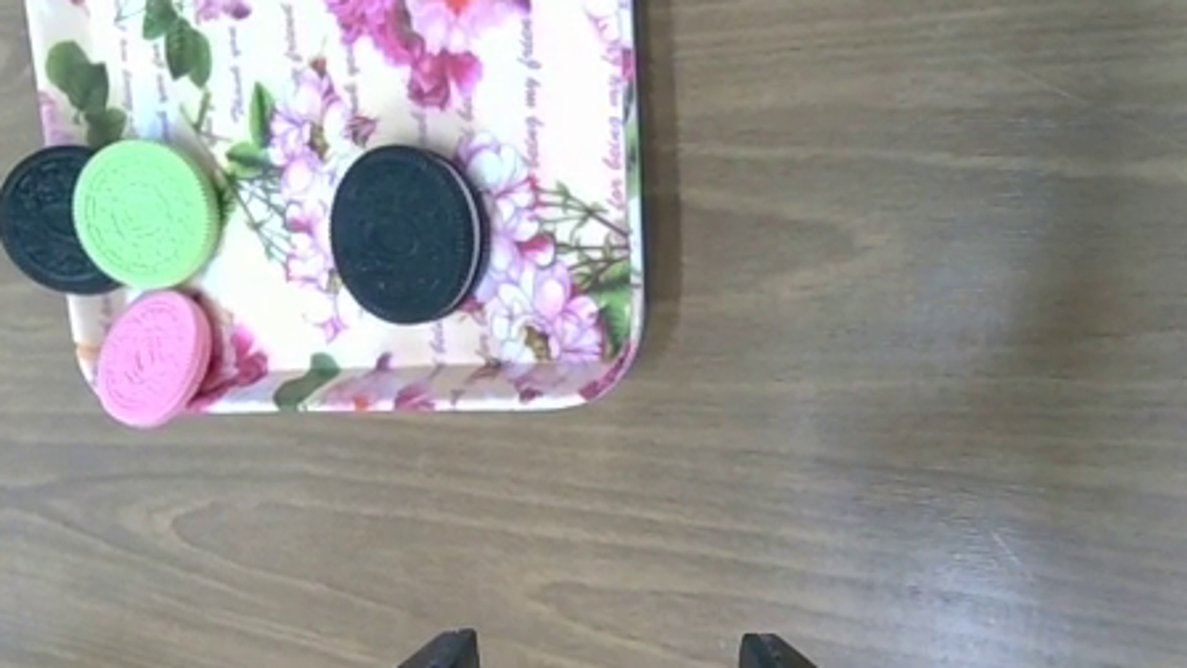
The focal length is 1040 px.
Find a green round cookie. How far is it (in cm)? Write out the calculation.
Position in the image: (149, 213)
Edges: (147, 141), (147, 290)
Size in the image = 290 − 141 = 149 px
Actual size ≈ 4.4 cm
Distance from the camera = focal length × actual size / size in the image = 1040 × 4.4 / 149 = 30.7 cm
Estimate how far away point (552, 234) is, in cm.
26.3
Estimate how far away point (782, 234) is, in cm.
23.7
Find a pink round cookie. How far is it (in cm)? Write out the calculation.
Position in the image: (154, 359)
Edges: (128, 422), (180, 294)
Size in the image = √((180 − 128)² + (422 − 294)²) = 138 px
Actual size ≈ 4.3 cm
Distance from the camera = focal length × actual size / size in the image = 1040 × 4.3 / 138 = 32.4 cm
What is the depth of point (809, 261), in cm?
23.6
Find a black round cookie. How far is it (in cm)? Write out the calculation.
Position in the image: (406, 221)
Edges: (409, 147), (409, 322)
Size in the image = 322 − 147 = 175 px
Actual size ≈ 4.4 cm
Distance from the camera = focal length × actual size / size in the image = 1040 × 4.4 / 175 = 26.1 cm
